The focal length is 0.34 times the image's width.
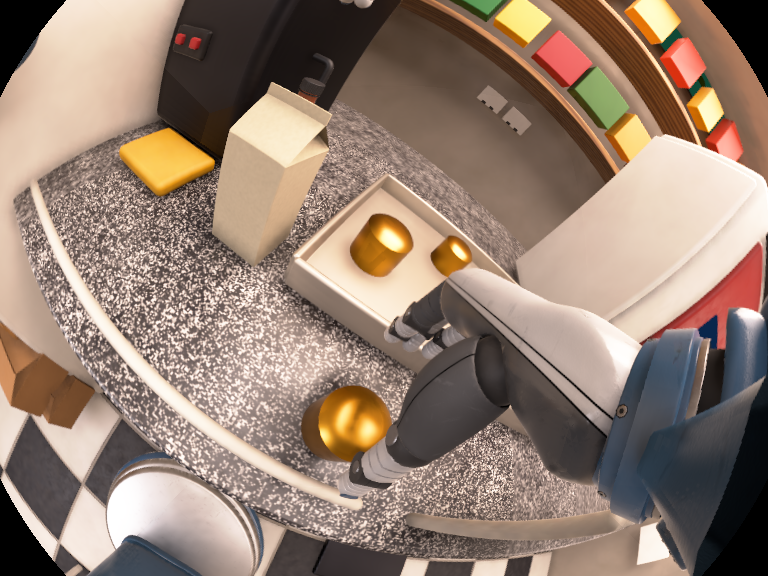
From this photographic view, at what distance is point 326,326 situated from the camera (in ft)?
1.127

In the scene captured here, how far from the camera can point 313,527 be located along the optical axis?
0.603ft

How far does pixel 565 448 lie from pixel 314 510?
271 mm

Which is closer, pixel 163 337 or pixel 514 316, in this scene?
pixel 514 316

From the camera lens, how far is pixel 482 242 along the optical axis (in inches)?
33.33

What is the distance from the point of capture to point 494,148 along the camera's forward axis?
1.419m

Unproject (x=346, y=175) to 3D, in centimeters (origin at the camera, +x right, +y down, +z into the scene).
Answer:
(-9.4, -28.1, 59.9)

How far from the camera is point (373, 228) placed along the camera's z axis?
1.252 ft

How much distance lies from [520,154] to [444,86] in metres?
0.662

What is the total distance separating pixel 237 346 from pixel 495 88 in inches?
71.04

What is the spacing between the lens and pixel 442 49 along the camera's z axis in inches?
42.94

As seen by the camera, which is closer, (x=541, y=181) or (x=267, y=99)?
(x=267, y=99)

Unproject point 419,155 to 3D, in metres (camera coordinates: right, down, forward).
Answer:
(0.160, -0.597, 1.054)

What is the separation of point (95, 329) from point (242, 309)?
0.653 feet

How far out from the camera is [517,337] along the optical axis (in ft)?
0.280

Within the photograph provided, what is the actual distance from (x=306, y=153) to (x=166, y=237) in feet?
0.763

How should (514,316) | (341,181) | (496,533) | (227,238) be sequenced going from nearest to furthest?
1. (514,316)
2. (496,533)
3. (227,238)
4. (341,181)

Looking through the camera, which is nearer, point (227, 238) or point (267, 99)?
point (267, 99)

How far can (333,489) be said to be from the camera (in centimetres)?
21.9

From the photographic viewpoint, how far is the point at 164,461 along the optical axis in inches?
19.14

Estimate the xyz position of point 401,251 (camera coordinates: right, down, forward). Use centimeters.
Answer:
(2.7, -5.6, 39.0)

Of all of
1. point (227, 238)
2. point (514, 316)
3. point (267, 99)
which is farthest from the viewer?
point (227, 238)

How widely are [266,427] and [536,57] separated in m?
1.660
